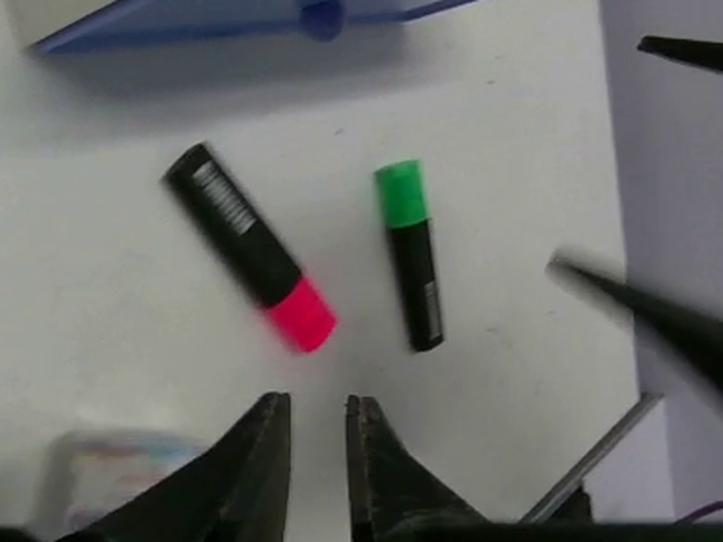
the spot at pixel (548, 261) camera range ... 547 millimeters
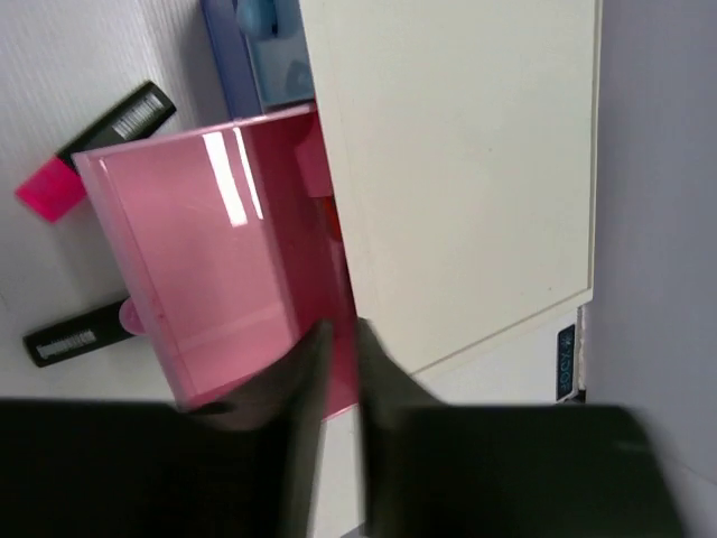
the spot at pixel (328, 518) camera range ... 452 millimeters
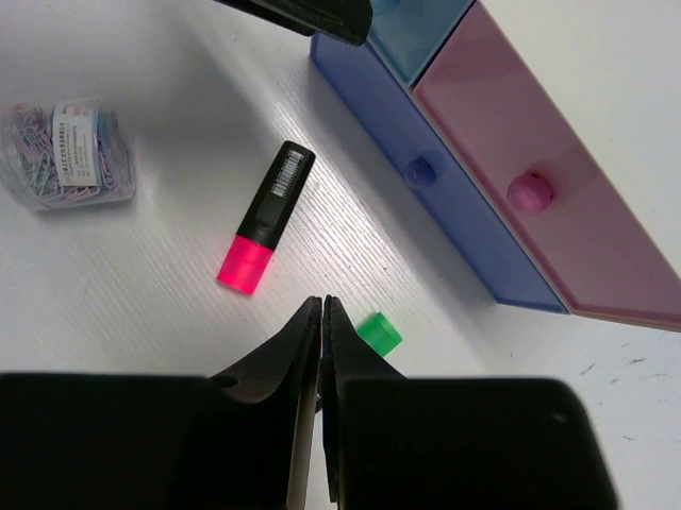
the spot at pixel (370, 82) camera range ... 250 millimeters
